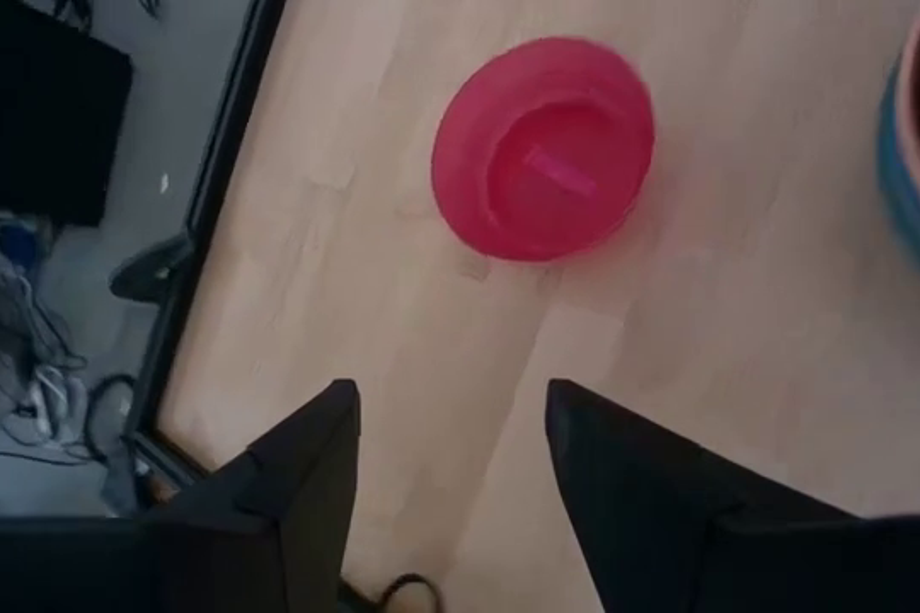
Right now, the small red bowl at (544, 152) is 9.9 inches from the gripper tips.
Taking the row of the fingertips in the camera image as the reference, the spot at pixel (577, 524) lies below it.
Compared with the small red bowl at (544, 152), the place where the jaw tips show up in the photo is lower.
